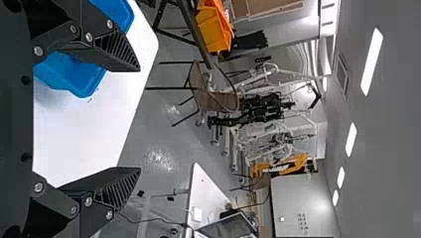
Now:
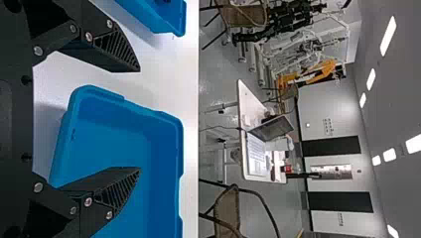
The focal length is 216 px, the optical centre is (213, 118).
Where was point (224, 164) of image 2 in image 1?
out of view
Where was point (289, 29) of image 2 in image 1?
[262, 119]
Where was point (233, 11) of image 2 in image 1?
[207, 95]
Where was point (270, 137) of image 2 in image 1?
[228, 237]
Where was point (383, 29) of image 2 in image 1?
[346, 133]
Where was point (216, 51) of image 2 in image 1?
[188, 129]
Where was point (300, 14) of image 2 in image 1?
[272, 108]
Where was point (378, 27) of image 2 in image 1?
[342, 129]
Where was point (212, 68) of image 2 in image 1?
[181, 147]
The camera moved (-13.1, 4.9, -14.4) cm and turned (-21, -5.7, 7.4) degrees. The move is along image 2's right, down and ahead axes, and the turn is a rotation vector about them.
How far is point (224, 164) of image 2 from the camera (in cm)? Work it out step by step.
In image 1: out of view, so can't triangulate
Depth by eye ≈ 239.1 cm
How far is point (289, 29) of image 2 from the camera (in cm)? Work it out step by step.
In image 1: (262, 119)
Lens distortion: small
Without the rotation = (262, 119) rotated by (21, 5.7, -7.4) degrees = (284, 26)
Shift in x = 284 - 289 = -5 px, too small to triangulate
Depth by eye ≈ 318.9 cm
